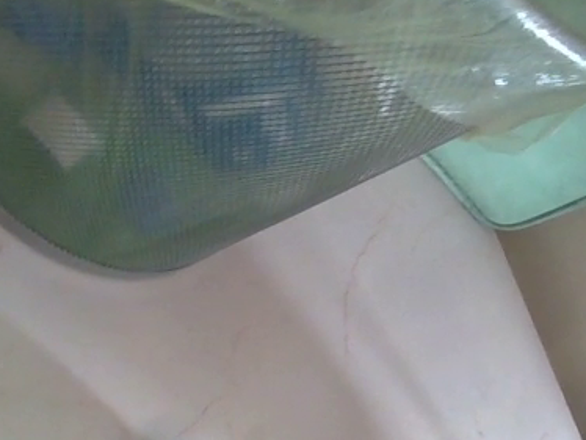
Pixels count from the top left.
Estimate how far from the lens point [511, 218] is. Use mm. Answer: 676 mm
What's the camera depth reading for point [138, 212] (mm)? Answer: 291 mm
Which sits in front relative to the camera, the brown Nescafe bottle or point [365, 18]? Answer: No brown Nescafe bottle in this image
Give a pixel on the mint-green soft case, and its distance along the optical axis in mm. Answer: [563, 163], 609 mm
